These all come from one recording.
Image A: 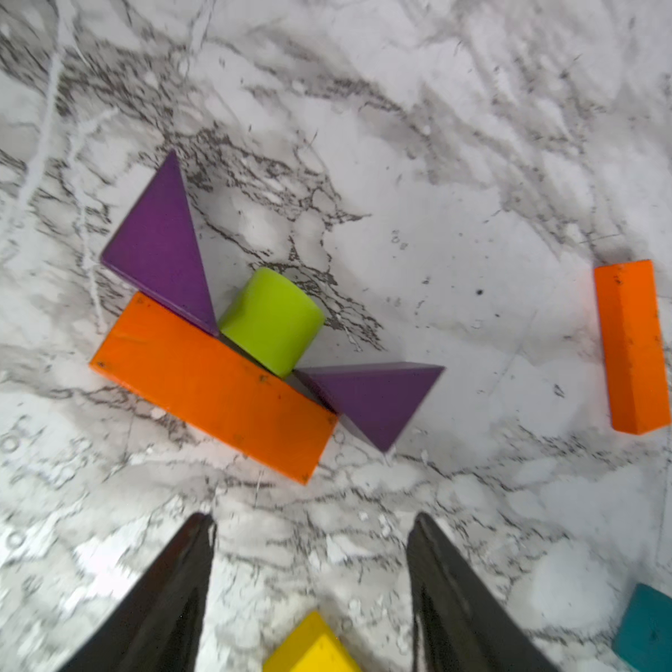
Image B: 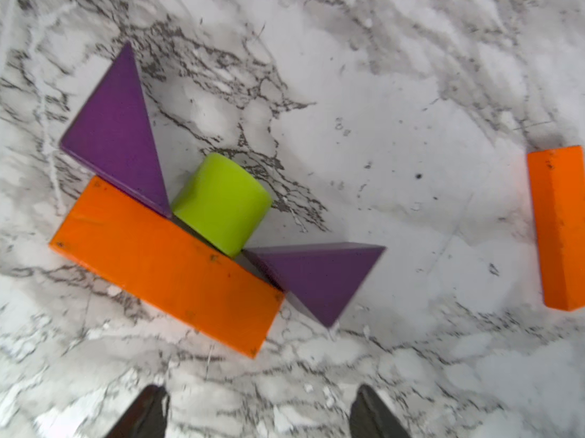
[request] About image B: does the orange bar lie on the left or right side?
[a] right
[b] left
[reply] [b] left
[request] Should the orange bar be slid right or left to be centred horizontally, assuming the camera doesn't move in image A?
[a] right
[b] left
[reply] [a] right
